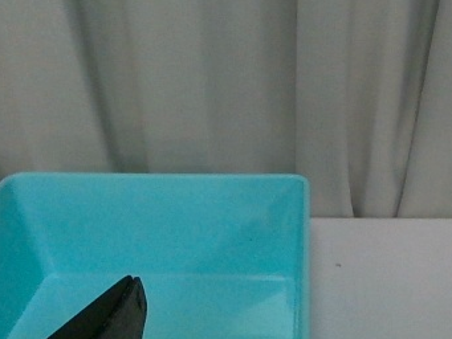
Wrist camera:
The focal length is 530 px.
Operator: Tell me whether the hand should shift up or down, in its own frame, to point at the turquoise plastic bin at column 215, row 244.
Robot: Down.
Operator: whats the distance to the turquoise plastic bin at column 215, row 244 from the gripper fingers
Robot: ~36.1 centimeters.
